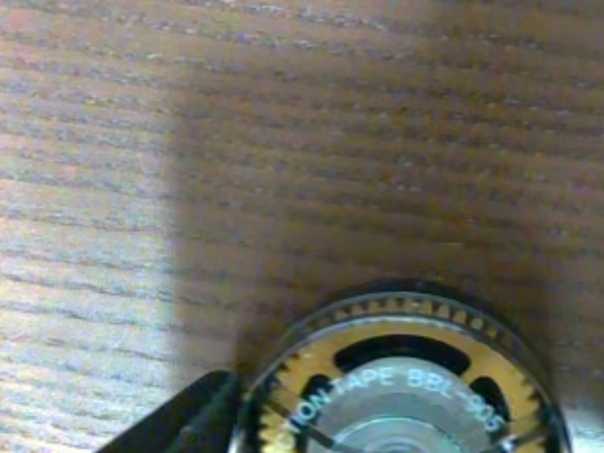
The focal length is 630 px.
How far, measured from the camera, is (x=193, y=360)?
10.3cm

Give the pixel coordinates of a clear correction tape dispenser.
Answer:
(395, 440)

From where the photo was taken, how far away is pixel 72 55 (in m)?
0.097

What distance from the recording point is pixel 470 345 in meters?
0.078

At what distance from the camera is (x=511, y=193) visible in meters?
0.087

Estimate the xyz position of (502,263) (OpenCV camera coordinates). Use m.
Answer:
(0.029, 0.006, 0.090)

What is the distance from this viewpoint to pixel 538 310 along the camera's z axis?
9.0 centimetres

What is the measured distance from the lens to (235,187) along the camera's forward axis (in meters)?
0.096

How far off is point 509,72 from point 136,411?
3.03 inches

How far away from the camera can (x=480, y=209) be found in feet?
0.291

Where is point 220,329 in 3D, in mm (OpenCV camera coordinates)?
(-12, 15, 101)

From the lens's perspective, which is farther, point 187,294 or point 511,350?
point 187,294

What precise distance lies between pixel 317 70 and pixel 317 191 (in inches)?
0.68

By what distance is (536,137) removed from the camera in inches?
3.34

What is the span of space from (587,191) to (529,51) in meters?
0.022

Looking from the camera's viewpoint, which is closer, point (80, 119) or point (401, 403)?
point (401, 403)
